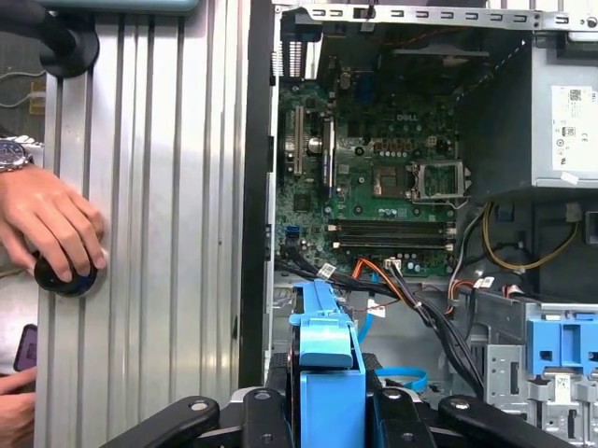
From the viewpoint of this photo, the black knob seen at (58, 284) is 16.9 inches away.
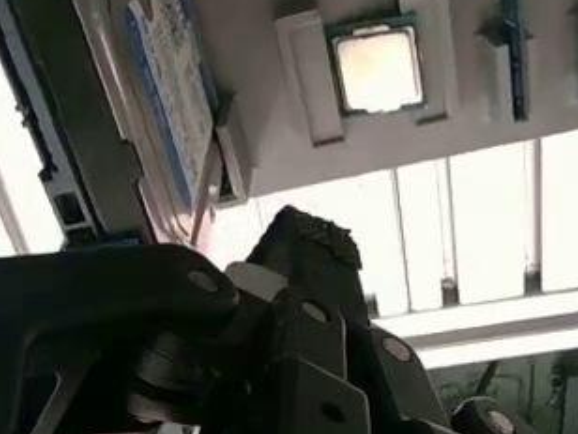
From the viewpoint of this photo, the point at (344, 378) is 4.3 inches away.
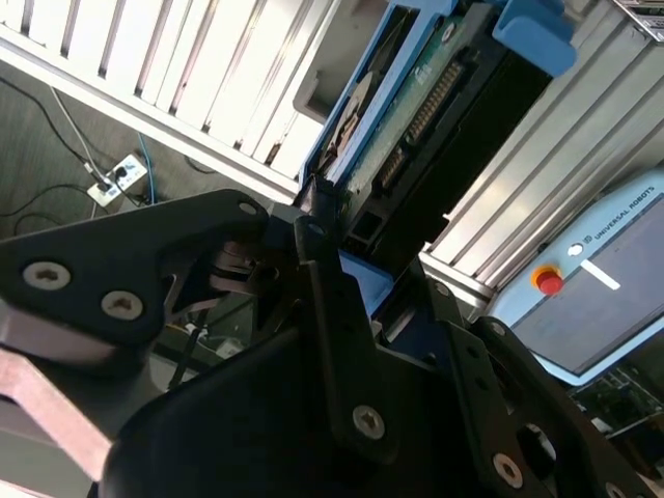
From the viewpoint of this photo, the point at (278, 278) is 4.5 inches away.
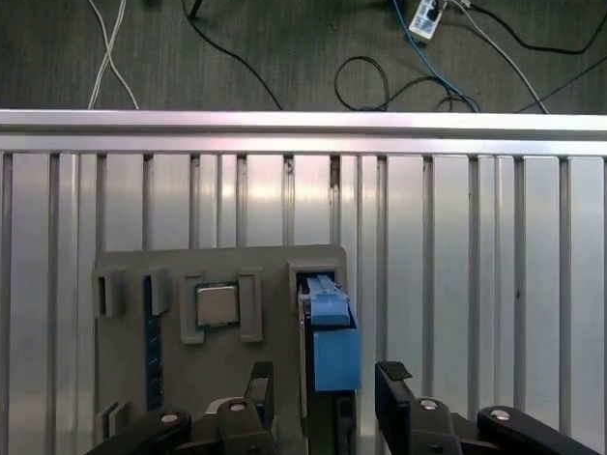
From the viewpoint of this photo, the point at (82, 216) is 12.8 inches away.
